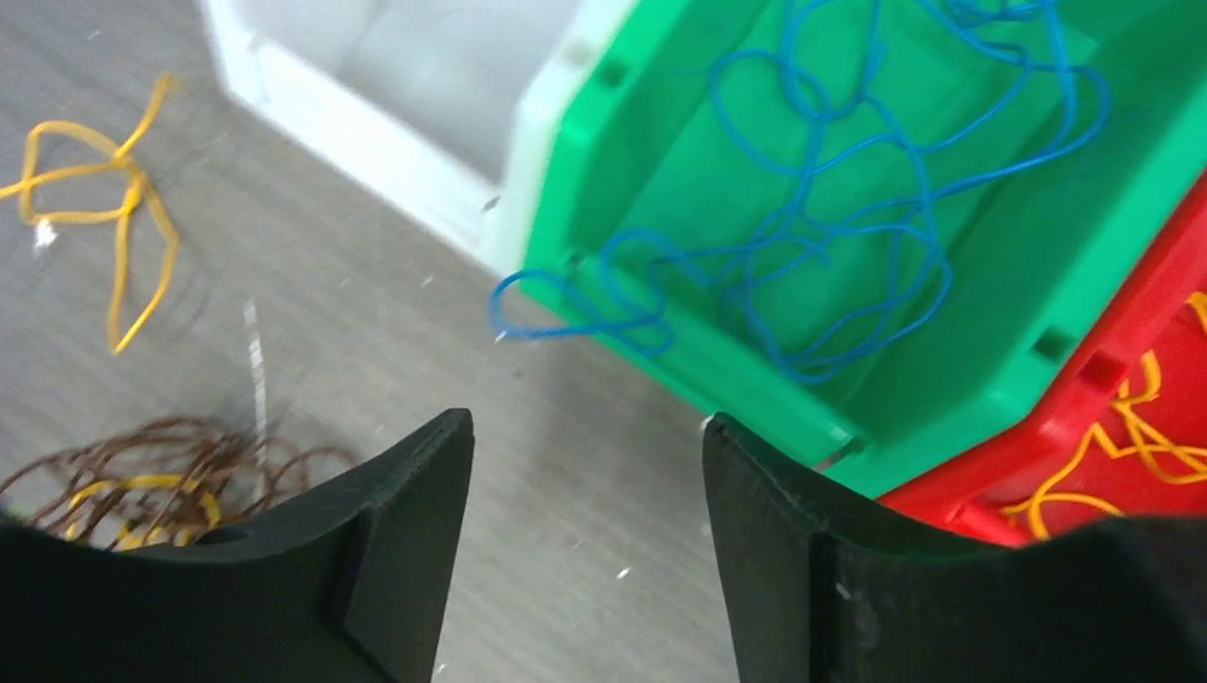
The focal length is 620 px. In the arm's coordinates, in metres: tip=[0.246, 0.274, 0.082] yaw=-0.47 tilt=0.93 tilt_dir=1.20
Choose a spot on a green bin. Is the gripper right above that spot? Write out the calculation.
Green bin: at (712, 363)
Spot straight below the gripper: (614, 410)
Offset right in the image ≈ 0.033 m
Offset up in the image ≈ 0.015 m
Image right, in the arm's axes = (cos(yaw), sin(yaw)) = (cos(-0.47), sin(-0.47)) = (0.892, -0.453)
Image up, in the arm's axes = (-sin(yaw), cos(yaw)) = (0.453, 0.892)
Move = offset right * image right + offset up * image up = 0.033 * (0.892, -0.453) + 0.015 * (0.453, 0.892) = (0.036, -0.002) m
Goal = tip + move = (0.246, 0.274) + (0.036, -0.002) = (0.282, 0.272) m
Length of the move = sqrt(0.036^2 + (-0.002)^2) = 0.036 m
Lined up (within 0.02 m)? 0.036 >= 0.02, so no
